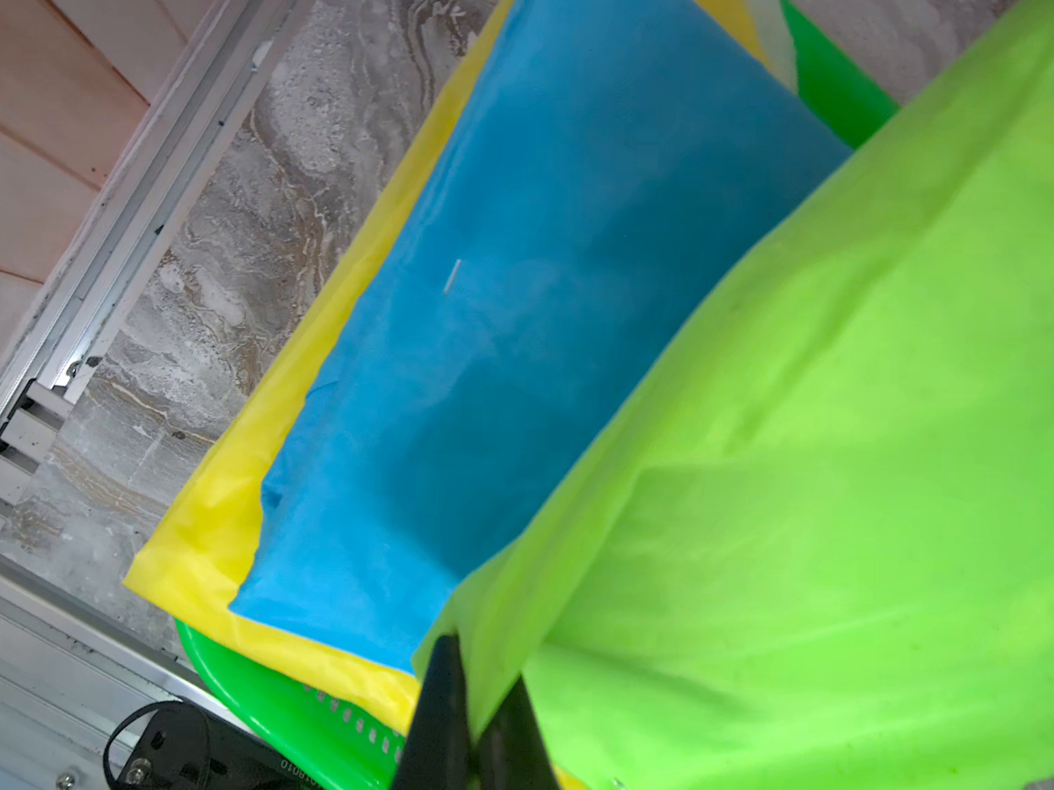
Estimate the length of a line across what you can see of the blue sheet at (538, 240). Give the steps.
Physical span ≈ 22.2 cm
Edges: (237, 594), (720, 28)
Apparent span = √((720 - 237)² + (594 - 28)²) = 744 px
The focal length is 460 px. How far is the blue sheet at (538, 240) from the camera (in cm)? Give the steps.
Depth = focal length · physical span / apparent span = 460 · 22.2 / 744 = 13.7 cm
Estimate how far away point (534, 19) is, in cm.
13.9
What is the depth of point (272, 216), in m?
0.283
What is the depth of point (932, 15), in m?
0.317
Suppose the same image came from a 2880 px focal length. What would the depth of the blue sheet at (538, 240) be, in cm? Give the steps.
Depth = focal length · physical span / apparent span = 2880 · 22.2 / 744 = 85.9 cm
